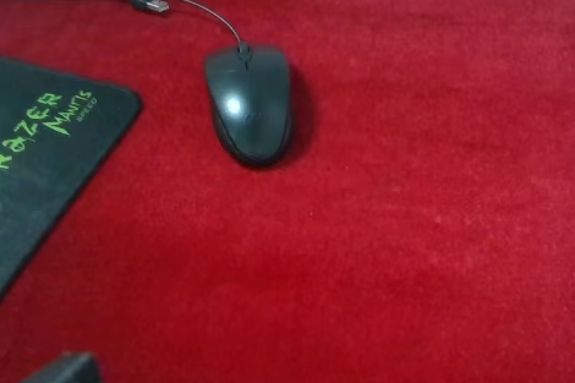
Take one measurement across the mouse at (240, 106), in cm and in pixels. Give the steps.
Real span: about 4.9 cm
Endpoints: (214, 111), (288, 99)
Span in the image = sqrt((288 - 214)^2 + (111 - 99)^2) = 75 px
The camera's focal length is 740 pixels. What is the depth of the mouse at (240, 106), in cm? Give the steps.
Distance = focal length * real span / span in the image = 740 * 4.9 / 75 = 48.3 cm
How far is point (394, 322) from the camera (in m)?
0.412
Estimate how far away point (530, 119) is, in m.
0.523
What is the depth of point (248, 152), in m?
0.475
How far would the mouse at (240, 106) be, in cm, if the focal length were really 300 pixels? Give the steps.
Distance = focal length * real span / span in the image = 300 * 4.9 / 75 = 19.6 cm
